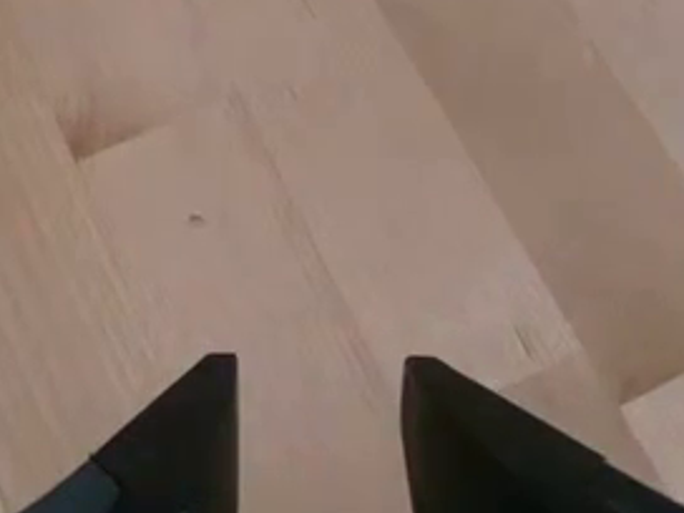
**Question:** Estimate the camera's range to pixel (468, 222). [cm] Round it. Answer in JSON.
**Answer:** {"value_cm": 21}

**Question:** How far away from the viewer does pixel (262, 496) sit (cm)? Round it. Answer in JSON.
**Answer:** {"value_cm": 19}

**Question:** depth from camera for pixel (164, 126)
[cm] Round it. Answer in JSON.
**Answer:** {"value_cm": 22}

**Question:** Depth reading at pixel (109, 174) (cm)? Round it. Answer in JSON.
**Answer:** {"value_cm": 21}

